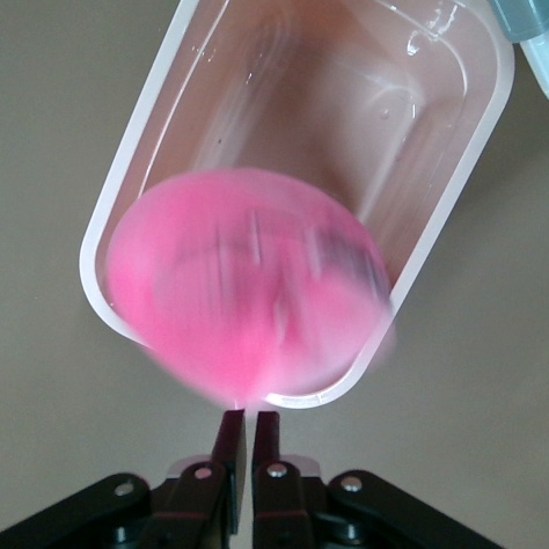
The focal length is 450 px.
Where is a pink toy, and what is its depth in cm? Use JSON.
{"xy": [248, 282], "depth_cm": 20.1}
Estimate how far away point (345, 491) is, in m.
0.107
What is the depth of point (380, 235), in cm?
45.9
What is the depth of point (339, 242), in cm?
22.0
